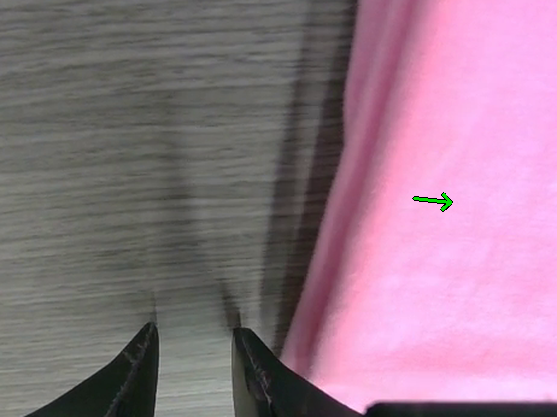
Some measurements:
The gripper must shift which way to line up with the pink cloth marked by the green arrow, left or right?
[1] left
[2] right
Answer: [2]
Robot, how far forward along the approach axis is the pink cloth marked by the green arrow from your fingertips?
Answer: 2.2 centimetres
